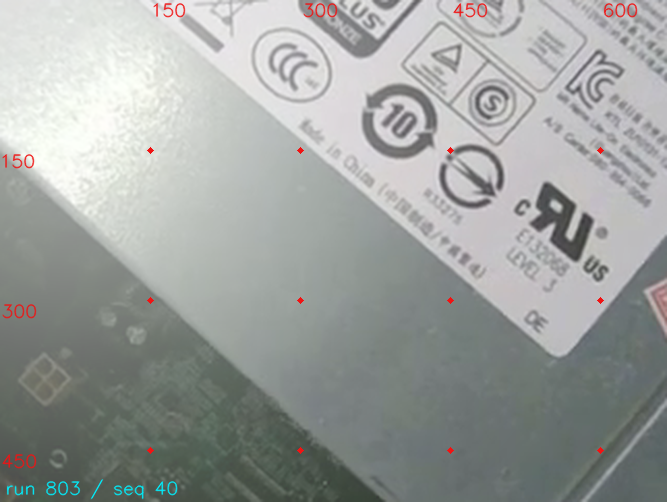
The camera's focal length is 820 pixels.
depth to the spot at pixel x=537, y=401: 2.9 in
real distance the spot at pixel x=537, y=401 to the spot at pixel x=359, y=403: 0.6 in
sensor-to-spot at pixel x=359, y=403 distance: 2.9 in
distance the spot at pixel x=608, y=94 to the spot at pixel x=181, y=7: 1.6 in
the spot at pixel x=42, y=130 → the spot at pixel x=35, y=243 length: 5.9 in
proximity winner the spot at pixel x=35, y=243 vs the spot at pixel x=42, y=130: the spot at pixel x=42, y=130
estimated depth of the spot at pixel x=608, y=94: 3.0 in
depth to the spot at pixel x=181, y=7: 3.0 in
